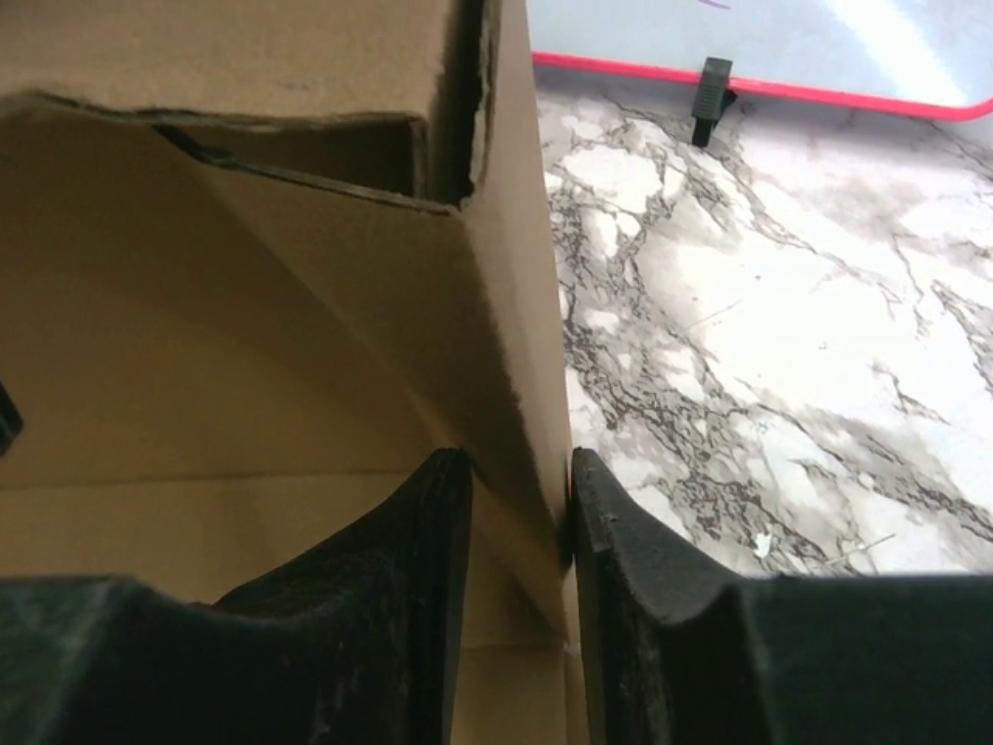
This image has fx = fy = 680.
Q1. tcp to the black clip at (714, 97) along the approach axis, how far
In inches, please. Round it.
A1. 9 inches.

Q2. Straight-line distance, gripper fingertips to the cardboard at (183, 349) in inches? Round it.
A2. 3 inches.

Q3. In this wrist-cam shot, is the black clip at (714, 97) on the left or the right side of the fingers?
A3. Right.

